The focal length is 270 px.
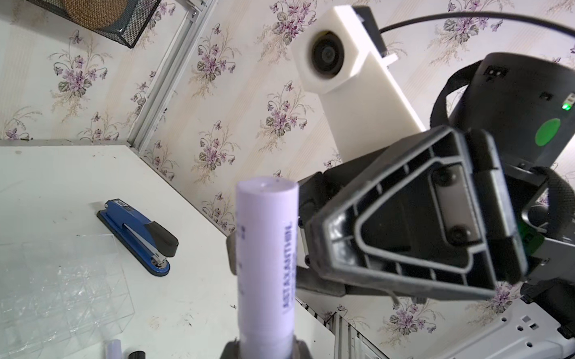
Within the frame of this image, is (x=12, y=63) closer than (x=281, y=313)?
No

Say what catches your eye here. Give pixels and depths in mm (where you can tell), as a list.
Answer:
- pale lilac lipstick (264, 255): 67 mm
- clear organizer (40, 295)
- blue stapler (141, 237): 437 mm

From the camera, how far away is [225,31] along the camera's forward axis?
726mm

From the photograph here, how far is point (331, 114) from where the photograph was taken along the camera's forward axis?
171 mm

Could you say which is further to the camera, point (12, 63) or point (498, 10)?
point (498, 10)

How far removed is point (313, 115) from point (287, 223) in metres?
0.666

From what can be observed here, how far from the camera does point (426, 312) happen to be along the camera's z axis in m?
0.700

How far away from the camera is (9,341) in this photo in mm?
246

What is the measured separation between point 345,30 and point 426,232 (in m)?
0.096

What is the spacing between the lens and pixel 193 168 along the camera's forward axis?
78.2 centimetres

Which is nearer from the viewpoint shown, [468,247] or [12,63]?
[468,247]

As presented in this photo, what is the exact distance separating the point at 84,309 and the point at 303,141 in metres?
0.558

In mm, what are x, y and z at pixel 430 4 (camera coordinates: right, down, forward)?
(310, -356, 648)

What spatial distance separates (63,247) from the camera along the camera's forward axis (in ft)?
1.189

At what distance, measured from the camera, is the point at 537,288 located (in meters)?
0.380

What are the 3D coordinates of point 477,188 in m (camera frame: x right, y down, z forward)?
(0.080, 0.004, 0.123)

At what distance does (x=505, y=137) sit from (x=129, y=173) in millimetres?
665

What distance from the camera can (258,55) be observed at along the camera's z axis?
72.0 centimetres
